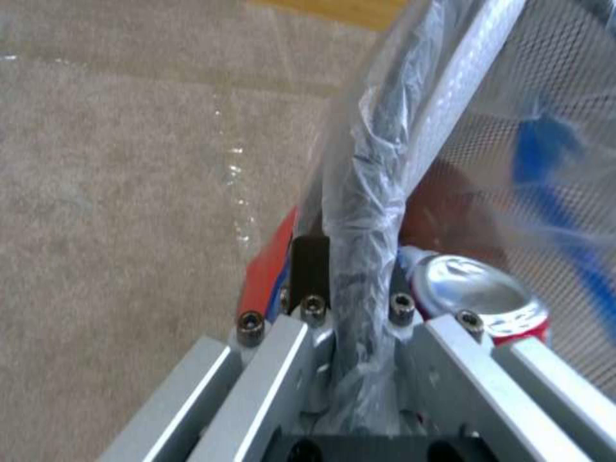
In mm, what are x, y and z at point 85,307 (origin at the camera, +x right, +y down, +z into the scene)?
(-300, 78, 420)

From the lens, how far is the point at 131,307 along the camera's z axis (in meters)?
0.440

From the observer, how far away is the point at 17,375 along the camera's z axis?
36.7 centimetres

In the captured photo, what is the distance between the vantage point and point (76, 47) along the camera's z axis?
0.569 metres

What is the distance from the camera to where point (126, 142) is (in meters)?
0.542

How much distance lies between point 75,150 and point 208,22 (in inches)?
15.11

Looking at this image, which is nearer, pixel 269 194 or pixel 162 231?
pixel 162 231

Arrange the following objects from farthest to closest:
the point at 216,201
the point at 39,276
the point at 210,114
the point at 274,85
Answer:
the point at 274,85
the point at 210,114
the point at 216,201
the point at 39,276

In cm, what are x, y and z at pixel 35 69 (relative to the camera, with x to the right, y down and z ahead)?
(-45.9, -20.3, 52.6)

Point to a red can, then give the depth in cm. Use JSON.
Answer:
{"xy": [478, 298], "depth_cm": 15.2}

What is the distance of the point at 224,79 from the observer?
686 millimetres

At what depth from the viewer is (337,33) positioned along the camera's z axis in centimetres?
94.0

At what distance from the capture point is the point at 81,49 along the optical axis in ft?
1.874

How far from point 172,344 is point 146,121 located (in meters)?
0.319

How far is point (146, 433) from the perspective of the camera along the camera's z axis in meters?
0.064

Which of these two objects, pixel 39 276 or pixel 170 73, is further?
pixel 170 73

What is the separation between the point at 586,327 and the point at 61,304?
54.8 centimetres

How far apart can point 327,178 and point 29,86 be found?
0.630 metres
